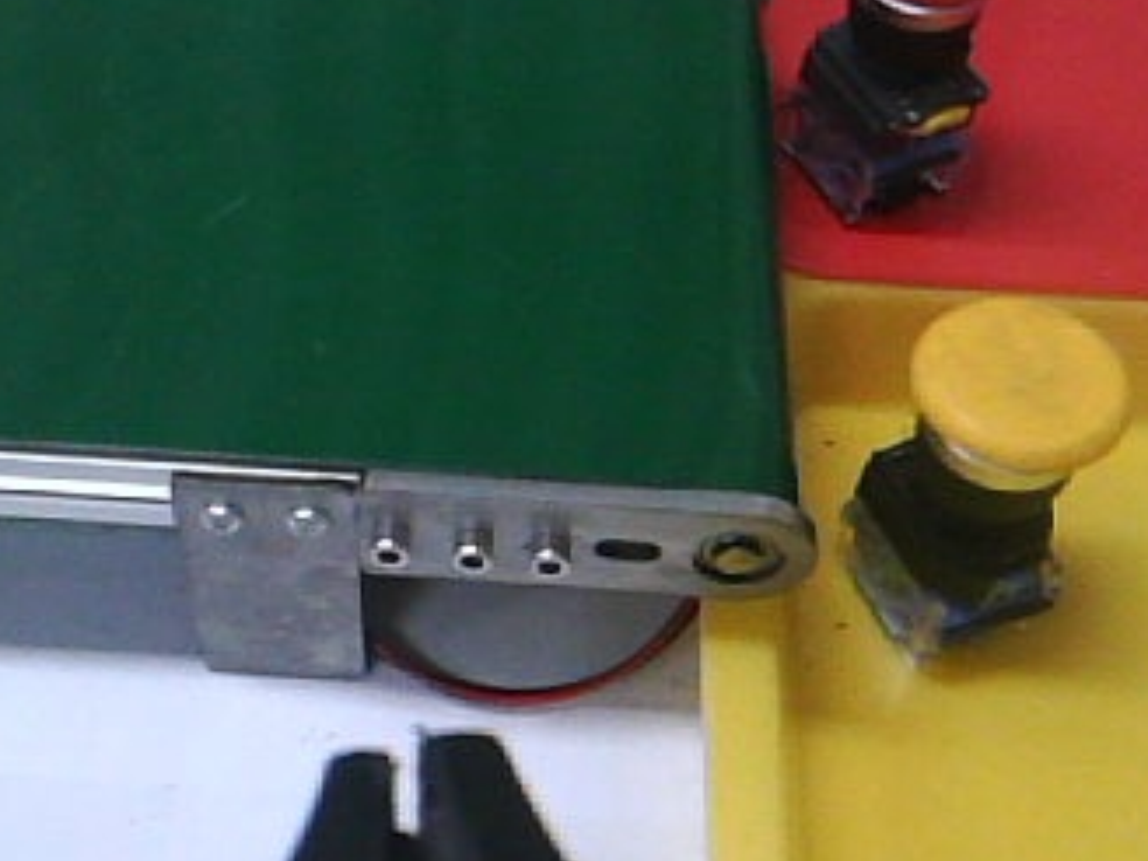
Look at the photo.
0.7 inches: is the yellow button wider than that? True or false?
true

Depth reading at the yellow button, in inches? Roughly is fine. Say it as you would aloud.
twelve inches

